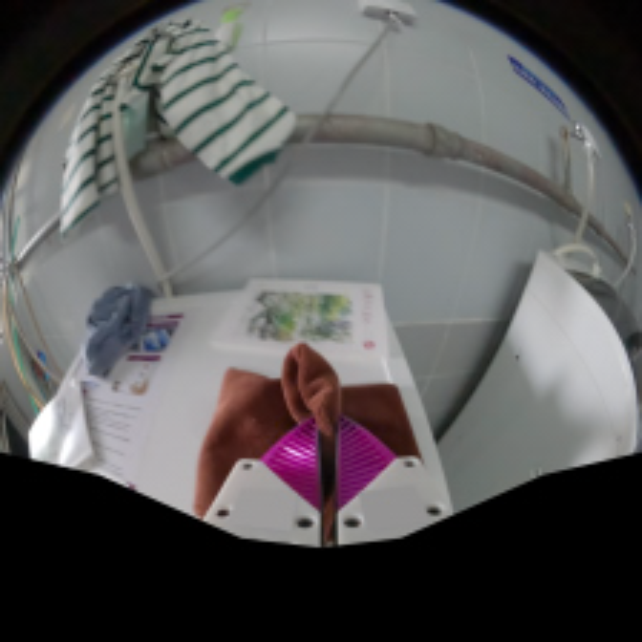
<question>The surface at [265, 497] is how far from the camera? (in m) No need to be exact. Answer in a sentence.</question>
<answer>Along the camera's viewing axis, the surface at [265, 497] is 0.07 meters out.</answer>
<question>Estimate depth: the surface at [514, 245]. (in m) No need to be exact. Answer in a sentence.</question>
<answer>The distance between the lens and the surface at [514, 245] is 0.42 meters.</answer>
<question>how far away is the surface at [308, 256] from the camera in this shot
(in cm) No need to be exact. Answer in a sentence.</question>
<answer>Along the camera's viewing axis, the surface at [308, 256] is 44 centimeters out.</answer>
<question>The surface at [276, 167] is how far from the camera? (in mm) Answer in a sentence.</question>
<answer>The surface at [276, 167] has a depth from the camera of 344 millimeters.</answer>
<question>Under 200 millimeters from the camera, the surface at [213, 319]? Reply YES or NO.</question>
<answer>NO</answer>
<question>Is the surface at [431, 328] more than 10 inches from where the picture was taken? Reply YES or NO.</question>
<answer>YES</answer>
